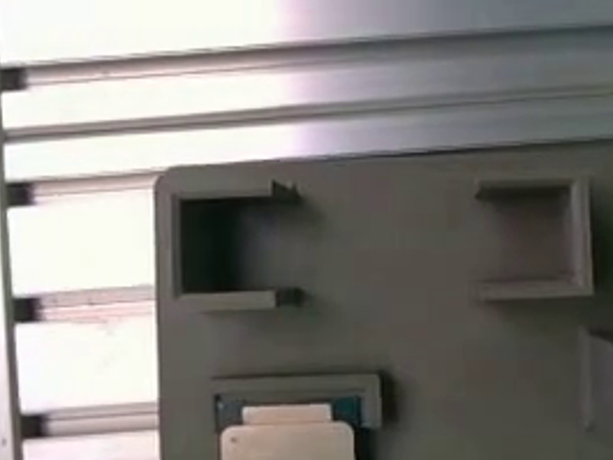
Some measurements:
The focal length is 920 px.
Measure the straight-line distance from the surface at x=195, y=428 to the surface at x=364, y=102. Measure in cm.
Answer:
Roughly 12.4cm in a straight line.
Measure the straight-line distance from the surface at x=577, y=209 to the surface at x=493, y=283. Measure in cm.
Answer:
Roughly 4.9cm in a straight line.
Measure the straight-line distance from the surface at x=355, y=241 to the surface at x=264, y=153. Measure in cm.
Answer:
Roughly 4.4cm in a straight line.
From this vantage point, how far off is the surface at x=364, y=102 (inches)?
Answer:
I'd estimate 12.6in.
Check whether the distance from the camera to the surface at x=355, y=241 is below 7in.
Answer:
No
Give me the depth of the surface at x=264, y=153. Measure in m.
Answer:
Around 0.324m.
